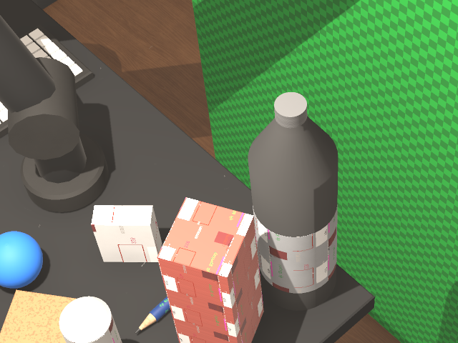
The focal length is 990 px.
**Question:** Depth to the box at 212,274, please. Use centimetres.
**Answer:** approx. 94.4 cm

**Question:** Depth to the ball at 18,259, please. Use centimetres.
**Answer:** approx. 113.2 cm

**Question:** Depth to the bottle at 295,206, please. Use centimetres.
**Answer:** approx. 96.3 cm

**Question:** Depth to the spot at pixel 15,237, please. Use centimetres.
**Answer:** approx. 114.4 cm

